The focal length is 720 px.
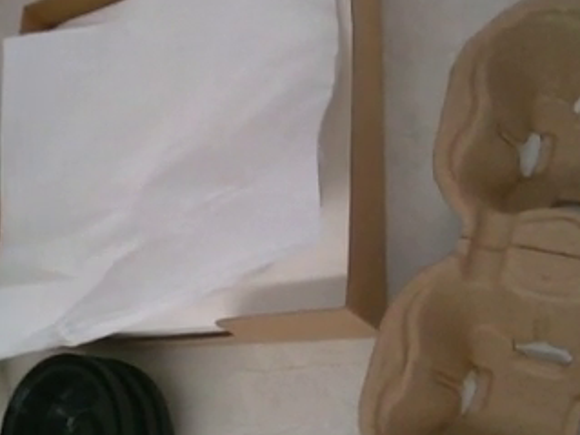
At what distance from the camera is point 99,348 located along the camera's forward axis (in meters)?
0.384

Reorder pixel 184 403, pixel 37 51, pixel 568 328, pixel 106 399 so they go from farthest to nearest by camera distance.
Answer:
pixel 37 51 → pixel 184 403 → pixel 106 399 → pixel 568 328

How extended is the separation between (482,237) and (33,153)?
24.4 centimetres

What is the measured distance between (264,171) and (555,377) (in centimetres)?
14.4

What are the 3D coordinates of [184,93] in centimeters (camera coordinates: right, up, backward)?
(-5.6, 6.5, -37.8)

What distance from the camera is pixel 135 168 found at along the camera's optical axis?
37.2 cm

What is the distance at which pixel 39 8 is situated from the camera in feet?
1.409

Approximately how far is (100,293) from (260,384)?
91 mm

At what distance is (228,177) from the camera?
0.316 m

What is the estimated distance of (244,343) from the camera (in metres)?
0.358

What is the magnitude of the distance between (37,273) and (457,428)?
21.6 centimetres

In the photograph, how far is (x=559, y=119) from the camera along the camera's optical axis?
13.23 inches

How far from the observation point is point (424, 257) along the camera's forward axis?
0.341 metres

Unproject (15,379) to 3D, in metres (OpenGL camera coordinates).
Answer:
(-0.165, -0.097, -0.408)

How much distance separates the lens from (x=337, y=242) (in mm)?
301

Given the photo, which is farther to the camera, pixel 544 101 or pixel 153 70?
pixel 153 70

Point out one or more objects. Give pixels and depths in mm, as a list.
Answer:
- cardboard tray (355, 102): 327 mm

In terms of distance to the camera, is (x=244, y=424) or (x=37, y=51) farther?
(x=37, y=51)
